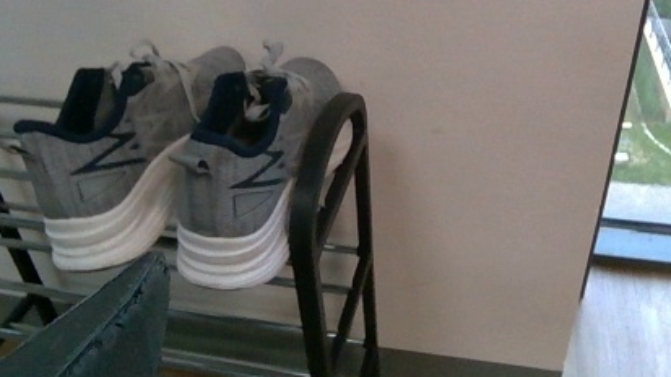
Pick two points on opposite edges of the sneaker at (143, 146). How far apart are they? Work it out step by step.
Real size ≈ 10.9 cm
Edges: (119, 69), (167, 221)
Size in the image = √((167 - 119)² + (221 - 69)²) = 159 px
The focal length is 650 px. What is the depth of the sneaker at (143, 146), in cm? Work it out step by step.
Depth = focal length × real size / size in the image = 650 × 10.9 / 159 = 44.6 cm
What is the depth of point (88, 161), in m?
0.404
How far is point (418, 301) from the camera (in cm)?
80.6
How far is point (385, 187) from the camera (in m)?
0.703
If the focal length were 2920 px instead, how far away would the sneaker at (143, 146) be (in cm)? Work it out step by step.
Depth = focal length × real size / size in the image = 2920 × 10.9 / 159 = 200.2 cm
